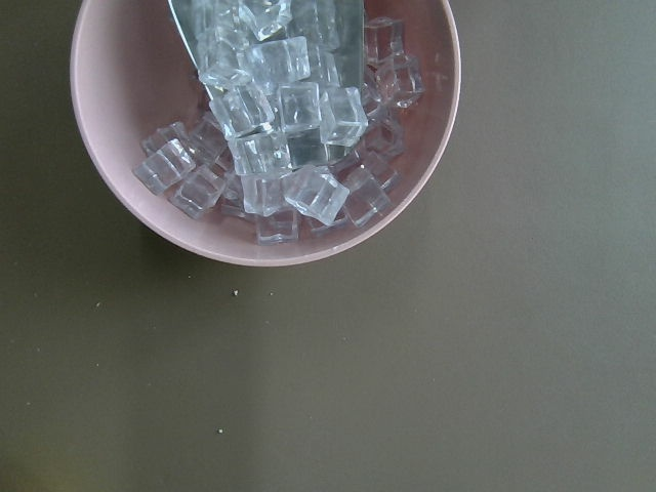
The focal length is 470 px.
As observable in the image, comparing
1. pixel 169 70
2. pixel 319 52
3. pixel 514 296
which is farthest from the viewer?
pixel 514 296

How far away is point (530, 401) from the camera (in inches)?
13.36

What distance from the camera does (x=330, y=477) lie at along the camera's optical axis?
1.115 feet

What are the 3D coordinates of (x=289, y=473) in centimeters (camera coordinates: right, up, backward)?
(-2.8, -16.4, -34.0)

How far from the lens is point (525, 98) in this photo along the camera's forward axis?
33.8cm

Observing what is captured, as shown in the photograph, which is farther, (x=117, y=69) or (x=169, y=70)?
(x=169, y=70)

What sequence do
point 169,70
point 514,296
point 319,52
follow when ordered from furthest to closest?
point 514,296 > point 169,70 > point 319,52

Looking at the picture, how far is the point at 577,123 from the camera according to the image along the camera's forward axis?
338 mm

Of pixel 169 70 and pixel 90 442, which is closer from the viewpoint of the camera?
pixel 169 70

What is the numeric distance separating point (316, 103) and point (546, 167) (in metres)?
0.19

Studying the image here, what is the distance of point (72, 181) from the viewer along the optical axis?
0.34 m

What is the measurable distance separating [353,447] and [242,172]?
8.33 inches

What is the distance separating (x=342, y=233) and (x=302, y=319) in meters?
0.10

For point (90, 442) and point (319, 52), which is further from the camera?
point (90, 442)

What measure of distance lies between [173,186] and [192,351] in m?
0.13

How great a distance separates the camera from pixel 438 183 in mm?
338

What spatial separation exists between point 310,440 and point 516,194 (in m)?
0.23

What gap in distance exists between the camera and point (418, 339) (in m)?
0.34

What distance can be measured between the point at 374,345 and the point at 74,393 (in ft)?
0.71

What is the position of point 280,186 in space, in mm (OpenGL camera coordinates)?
(-27, 32, -261)

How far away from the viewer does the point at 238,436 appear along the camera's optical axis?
340 millimetres

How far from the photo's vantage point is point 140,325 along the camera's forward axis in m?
0.34

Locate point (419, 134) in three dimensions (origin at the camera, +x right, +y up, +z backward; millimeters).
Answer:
(53, 65, -280)
